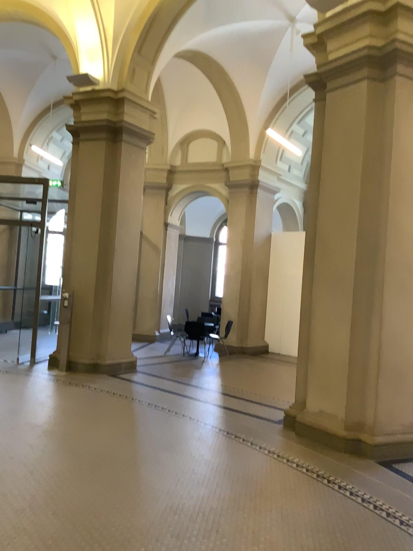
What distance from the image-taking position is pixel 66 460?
12.8ft

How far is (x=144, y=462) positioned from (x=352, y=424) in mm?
2253

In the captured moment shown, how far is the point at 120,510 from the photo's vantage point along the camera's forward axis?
315 cm

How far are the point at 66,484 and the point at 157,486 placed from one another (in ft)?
2.25

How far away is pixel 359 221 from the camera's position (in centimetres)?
492

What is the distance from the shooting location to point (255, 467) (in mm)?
4113

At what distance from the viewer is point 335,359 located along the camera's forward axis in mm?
4941

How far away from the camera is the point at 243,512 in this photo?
10.7ft

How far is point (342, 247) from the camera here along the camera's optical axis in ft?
16.4

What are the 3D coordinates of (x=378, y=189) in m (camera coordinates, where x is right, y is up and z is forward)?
(1.82, 0.84, 4.82)

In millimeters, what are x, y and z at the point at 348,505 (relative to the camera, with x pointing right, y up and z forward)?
(1091, -1805, 3502)

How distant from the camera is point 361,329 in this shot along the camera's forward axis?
4820 mm

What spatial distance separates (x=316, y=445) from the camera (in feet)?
15.7

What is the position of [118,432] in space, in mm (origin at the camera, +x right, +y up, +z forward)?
(-892, -1664, 4676)
